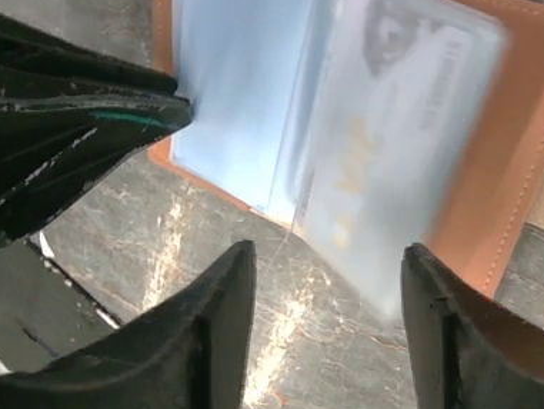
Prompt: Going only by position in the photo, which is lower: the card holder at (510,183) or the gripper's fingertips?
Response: The gripper's fingertips.

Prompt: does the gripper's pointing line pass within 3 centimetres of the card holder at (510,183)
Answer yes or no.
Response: No.

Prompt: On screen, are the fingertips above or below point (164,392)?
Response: Above.

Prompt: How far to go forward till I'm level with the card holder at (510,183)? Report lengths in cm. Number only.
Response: 2.7

